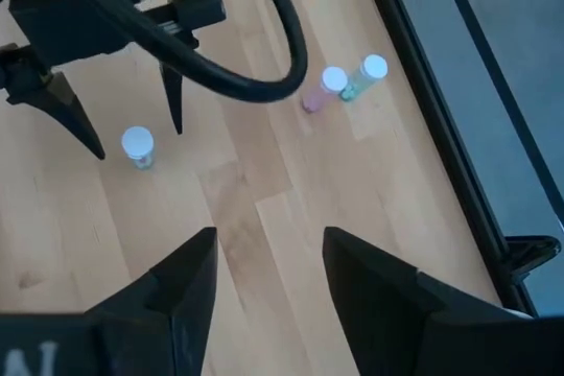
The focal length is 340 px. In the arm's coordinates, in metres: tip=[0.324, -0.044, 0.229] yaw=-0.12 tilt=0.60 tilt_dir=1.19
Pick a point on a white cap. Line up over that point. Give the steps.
White cap: at (137, 141)
Where the gripper would land: (204, 257)
Offset right in the picture ≈ -0.064 m
Offset up in the picture ≈ 0.094 m
Picture right, in the arm's axes = (cos(yaw), sin(yaw)) = (cos(-0.12), sin(-0.12)) = (0.993, -0.120)
Picture up, in the arm's axes = (-sin(yaw), cos(yaw)) = (0.120, 0.993)
Move = offset right × picture right + offset up × picture up = -0.064 × (0.993, -0.120) + 0.094 × (0.120, 0.993) = (-0.052, 0.101) m
Target = tip + move = (0.324, -0.044) + (-0.052, 0.101) = (0.272, 0.057) m
Length of the move = √((-0.052)² + 0.101²) = 0.114 m
Lined up before moving (within 0.02 m)? 0.114 ≥ 0.02, so no
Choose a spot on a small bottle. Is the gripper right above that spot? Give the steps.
Small bottle: at (321, 94)
Where the gripper would land: (204, 257)
Offset right in the picture ≈ 0.112 m
Offset up in the picture ≈ 0.163 m
Picture right, in the arm's axes = (cos(yaw), sin(yaw)) = (cos(-0.12), sin(-0.12)) = (0.993, -0.120)
Picture up, in the arm's axes = (-sin(yaw), cos(yaw)) = (0.120, 0.993)
Move = offset right × picture right + offset up × picture up = 0.112 × (0.993, -0.120) + 0.163 × (0.120, 0.993) = (0.131, 0.148) m
Target = tip + move = (0.324, -0.044) + (0.131, 0.148) = (0.455, 0.104) m
Length of the move = √(0.131² + 0.148²) = 0.198 m
Lined up (within 0.02 m)? 0.198 ≥ 0.02, so no
